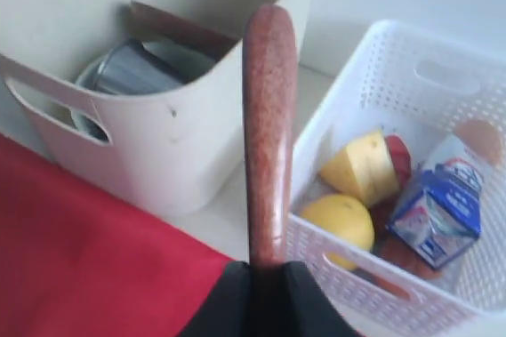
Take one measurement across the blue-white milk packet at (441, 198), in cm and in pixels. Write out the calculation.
True size ≈ 6.1 cm
Endpoints: (414, 174), (480, 233)
Apparent size = sqrt((480 - 414)^2 + (233 - 174)^2) = 89 px
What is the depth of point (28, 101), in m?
0.324
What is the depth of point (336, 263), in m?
0.286
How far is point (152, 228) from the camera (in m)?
0.328
